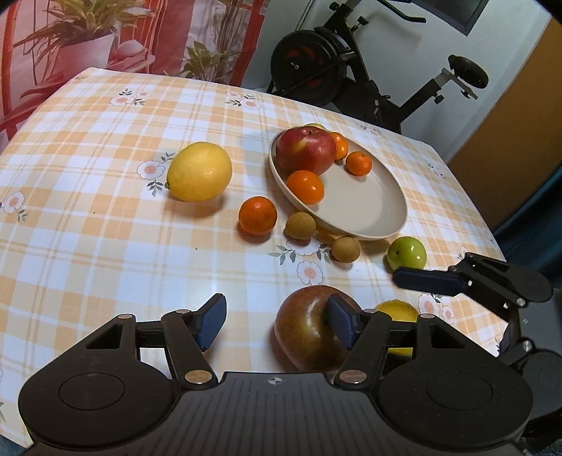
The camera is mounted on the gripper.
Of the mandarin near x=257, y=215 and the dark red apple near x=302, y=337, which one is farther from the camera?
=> the mandarin
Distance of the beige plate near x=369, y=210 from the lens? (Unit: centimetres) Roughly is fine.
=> 32 centimetres
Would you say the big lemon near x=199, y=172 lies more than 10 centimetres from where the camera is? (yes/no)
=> yes
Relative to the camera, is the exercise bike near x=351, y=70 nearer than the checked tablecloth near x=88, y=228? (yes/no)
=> no
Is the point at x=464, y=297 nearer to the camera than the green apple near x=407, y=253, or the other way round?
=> the green apple near x=407, y=253
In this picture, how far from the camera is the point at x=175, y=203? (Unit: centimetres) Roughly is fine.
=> 24 centimetres
